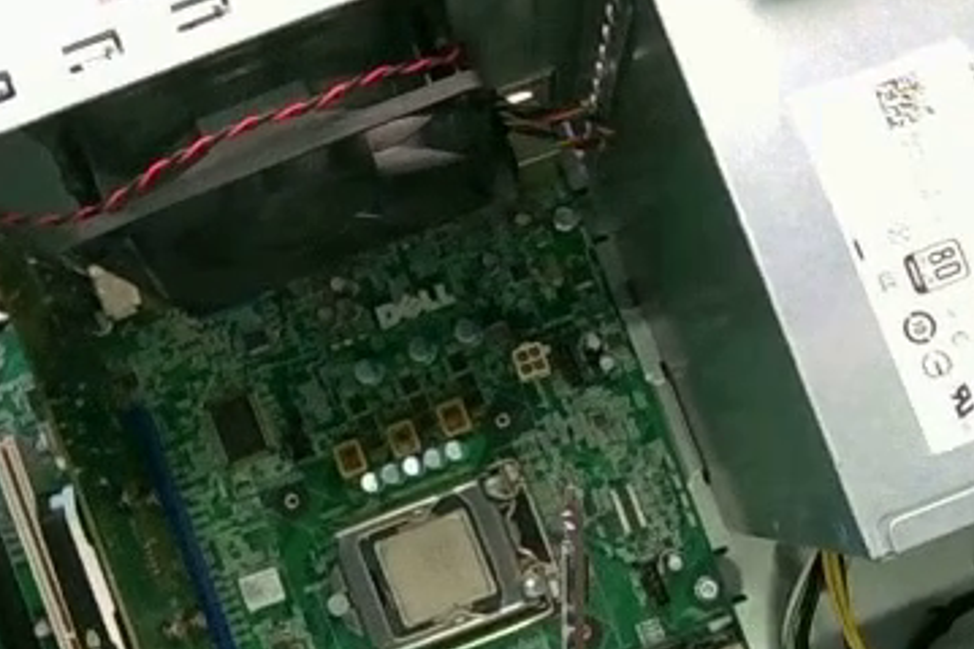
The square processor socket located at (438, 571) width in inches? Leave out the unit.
1.8
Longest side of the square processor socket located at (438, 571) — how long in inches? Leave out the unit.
2.6
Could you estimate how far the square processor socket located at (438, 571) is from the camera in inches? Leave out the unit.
13.8
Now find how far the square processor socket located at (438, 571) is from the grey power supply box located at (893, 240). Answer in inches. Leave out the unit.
7.3
